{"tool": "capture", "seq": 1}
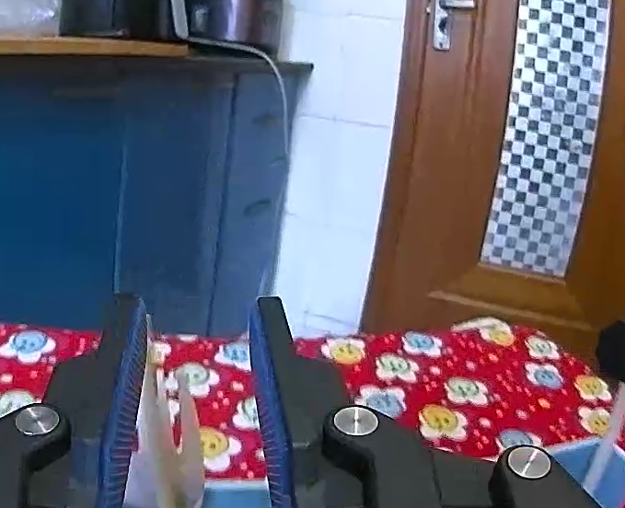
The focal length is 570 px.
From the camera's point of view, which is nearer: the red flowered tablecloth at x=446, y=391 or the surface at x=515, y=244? The red flowered tablecloth at x=446, y=391.
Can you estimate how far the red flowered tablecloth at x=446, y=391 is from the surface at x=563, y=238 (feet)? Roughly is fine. About 4 ft.
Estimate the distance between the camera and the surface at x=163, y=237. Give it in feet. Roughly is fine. About 4 ft.
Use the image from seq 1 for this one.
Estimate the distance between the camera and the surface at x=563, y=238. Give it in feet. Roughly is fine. About 5 ft.
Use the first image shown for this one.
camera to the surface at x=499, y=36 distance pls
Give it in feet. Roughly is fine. About 4 ft.
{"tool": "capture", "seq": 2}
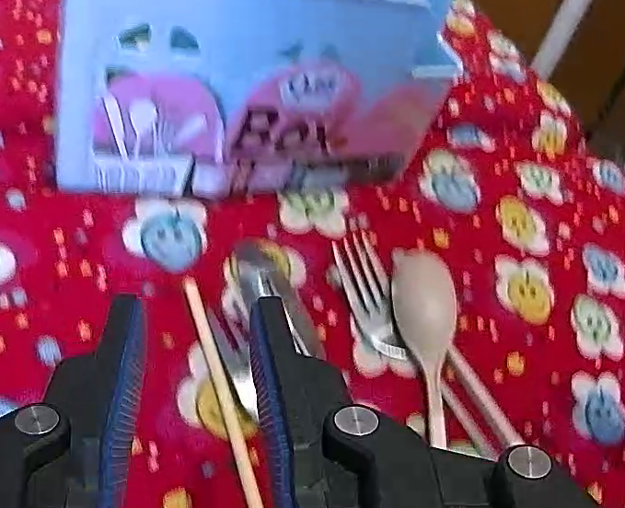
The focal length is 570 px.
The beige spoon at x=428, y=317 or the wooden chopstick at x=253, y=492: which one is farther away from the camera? The beige spoon.
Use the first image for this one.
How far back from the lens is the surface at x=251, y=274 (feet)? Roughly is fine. About 5 ft.
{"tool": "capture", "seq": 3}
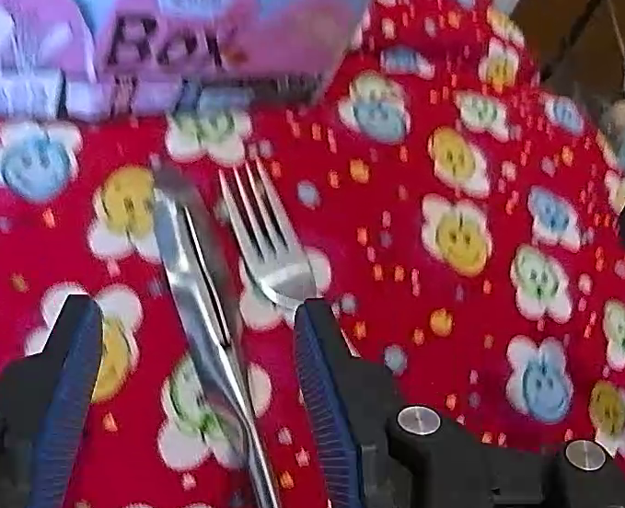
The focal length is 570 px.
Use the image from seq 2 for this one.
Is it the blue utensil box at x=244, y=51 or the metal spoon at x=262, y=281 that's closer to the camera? The blue utensil box.
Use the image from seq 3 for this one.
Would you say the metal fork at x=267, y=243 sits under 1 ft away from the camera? Yes.
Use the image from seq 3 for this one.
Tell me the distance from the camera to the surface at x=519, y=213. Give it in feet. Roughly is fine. About 1 ft.
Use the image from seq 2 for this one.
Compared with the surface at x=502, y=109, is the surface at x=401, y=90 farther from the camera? No.
